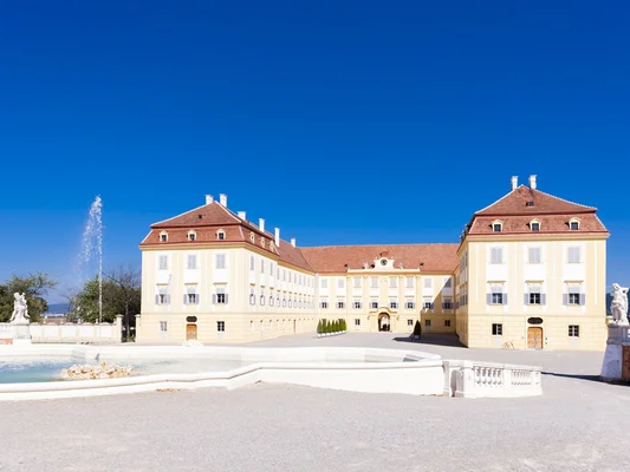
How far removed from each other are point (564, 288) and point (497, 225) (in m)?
5.97

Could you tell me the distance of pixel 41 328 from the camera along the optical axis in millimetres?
40863

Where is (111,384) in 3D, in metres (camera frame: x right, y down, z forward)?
(-4.29, 3.13, 11.98)

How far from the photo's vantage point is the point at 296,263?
197 ft

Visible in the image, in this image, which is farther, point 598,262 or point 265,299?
point 265,299

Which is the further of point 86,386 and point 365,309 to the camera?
point 365,309

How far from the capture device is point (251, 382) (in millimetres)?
14176

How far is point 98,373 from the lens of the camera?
580 inches

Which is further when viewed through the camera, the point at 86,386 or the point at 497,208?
the point at 497,208

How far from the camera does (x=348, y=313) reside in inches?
2617

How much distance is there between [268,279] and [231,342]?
9105mm

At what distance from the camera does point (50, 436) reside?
8.40 meters

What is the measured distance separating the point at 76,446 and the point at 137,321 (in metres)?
39.0

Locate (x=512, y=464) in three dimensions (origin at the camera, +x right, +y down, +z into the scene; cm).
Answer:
(261, 302, 747)

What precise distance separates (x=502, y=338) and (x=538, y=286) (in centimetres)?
421

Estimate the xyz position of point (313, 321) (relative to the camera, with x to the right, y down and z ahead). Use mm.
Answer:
(-136, 9965, 65815)

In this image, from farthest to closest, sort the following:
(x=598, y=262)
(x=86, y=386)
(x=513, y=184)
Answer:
(x=513, y=184) → (x=598, y=262) → (x=86, y=386)

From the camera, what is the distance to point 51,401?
36.8 feet

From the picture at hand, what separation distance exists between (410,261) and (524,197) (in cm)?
2729

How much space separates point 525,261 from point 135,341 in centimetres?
2900

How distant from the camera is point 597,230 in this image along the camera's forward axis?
121 feet

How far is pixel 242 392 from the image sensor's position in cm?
1282

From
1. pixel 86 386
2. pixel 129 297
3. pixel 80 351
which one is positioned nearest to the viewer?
pixel 86 386
